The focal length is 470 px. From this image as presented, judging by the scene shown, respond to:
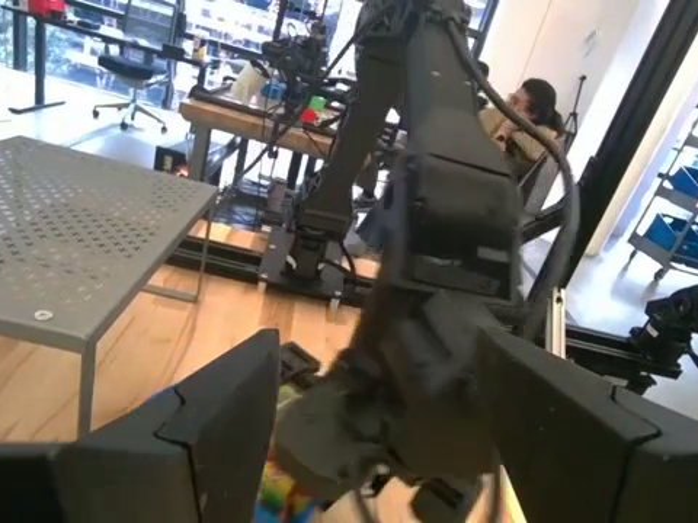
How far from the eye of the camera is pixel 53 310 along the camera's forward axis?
10.68 inches

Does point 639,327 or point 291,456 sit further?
point 639,327

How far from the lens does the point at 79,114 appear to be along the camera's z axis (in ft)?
13.08

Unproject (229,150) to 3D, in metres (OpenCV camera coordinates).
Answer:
(-0.697, -0.644, 2.723)

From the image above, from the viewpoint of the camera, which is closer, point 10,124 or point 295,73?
point 295,73

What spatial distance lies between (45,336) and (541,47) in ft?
14.96

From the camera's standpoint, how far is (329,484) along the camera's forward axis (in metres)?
0.26

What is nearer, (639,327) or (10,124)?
(639,327)

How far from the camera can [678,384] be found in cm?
271.0

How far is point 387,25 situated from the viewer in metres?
0.40

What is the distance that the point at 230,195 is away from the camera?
277.7 cm

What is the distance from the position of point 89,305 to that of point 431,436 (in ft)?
0.71

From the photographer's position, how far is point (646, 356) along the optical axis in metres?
0.78

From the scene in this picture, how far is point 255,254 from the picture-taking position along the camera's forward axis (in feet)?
2.41

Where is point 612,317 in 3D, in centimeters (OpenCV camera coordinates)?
(172.2, 36.7, 308.4)

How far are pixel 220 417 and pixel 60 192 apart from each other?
0.44 metres
